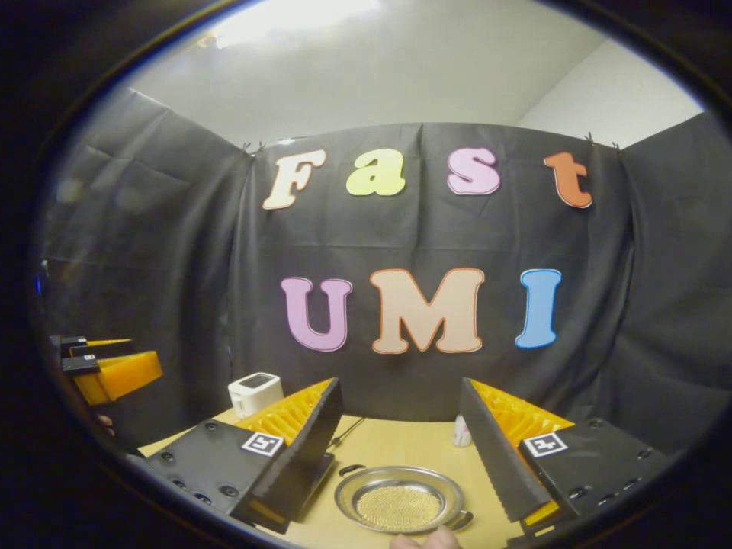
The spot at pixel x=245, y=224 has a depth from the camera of 100.3 cm.
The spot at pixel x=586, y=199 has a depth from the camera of 67.8 cm.
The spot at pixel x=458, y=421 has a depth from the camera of 58.2 cm.
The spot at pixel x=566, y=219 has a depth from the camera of 69.8 cm.
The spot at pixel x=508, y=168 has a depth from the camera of 77.4 cm.
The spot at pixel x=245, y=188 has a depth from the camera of 101.1 cm.
